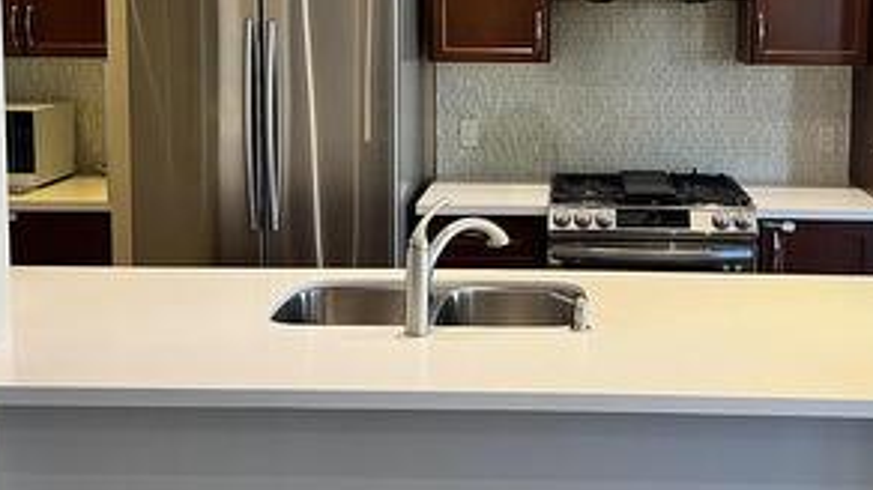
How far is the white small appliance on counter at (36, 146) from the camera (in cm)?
383.4
